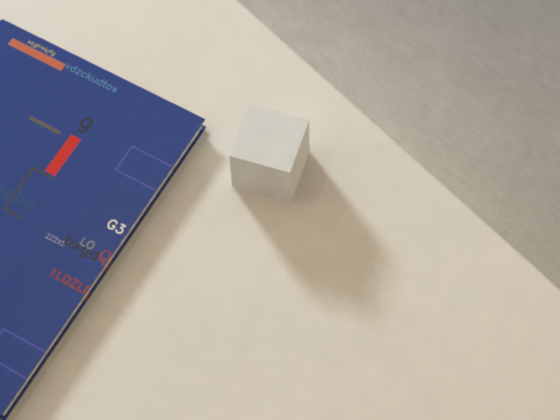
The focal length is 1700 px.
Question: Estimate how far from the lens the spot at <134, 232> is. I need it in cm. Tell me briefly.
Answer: Depth: 88.6cm.

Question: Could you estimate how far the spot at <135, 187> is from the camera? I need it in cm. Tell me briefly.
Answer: Somewhere near 88.8cm.

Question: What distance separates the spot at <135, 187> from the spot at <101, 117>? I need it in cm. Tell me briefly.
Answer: Somewhere around 4.7cm.

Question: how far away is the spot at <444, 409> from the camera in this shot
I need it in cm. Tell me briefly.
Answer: 83.9cm, roughly.

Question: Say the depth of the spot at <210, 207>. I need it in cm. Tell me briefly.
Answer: Approximately 89.3cm.

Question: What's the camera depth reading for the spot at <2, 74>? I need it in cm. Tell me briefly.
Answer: Its depth is about 92.2cm.

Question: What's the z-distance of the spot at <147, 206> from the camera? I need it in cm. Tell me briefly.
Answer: 89.1cm.

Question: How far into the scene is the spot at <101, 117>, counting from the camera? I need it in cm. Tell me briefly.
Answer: 90.8cm from the camera.

